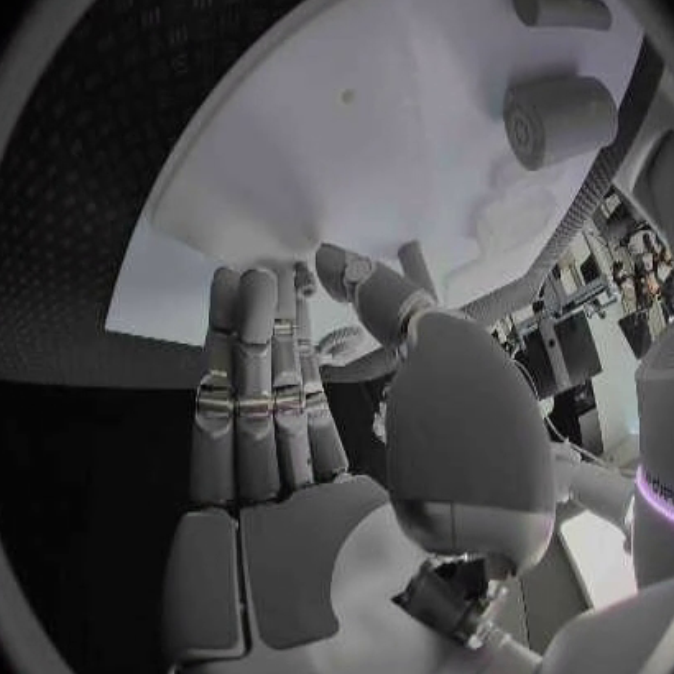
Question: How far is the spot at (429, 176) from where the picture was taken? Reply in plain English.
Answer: The range from the camera to the spot at (429, 176) is 9.8 centimeters.

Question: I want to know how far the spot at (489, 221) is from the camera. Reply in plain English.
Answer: From the lens, the spot at (489, 221) is about 13.5 centimeters away.

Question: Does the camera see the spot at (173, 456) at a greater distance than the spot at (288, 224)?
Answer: Yes.

